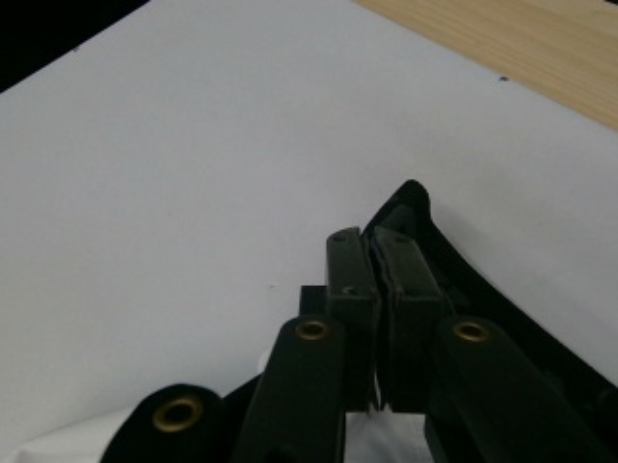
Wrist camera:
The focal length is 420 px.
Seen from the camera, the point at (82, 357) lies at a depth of 14.9 cm.
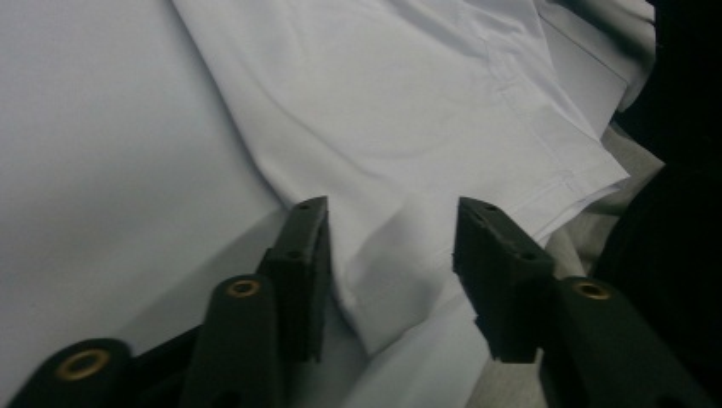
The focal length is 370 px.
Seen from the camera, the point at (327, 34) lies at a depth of 15.7 cm.
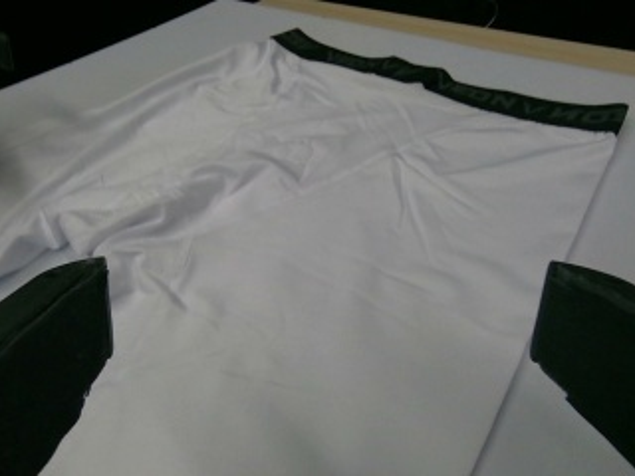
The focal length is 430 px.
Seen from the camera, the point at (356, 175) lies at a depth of 28.8 cm.
